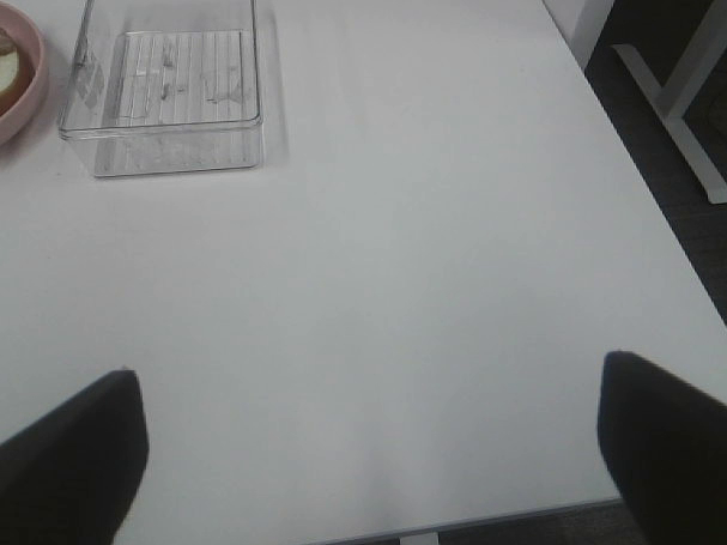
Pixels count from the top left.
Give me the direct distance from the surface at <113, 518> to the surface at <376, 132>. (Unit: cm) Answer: 39.6 centimetres
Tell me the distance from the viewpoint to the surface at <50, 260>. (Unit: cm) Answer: 39.1 centimetres
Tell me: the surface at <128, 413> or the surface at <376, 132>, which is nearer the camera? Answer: the surface at <128, 413>
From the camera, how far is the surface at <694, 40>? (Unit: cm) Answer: 128.8 centimetres
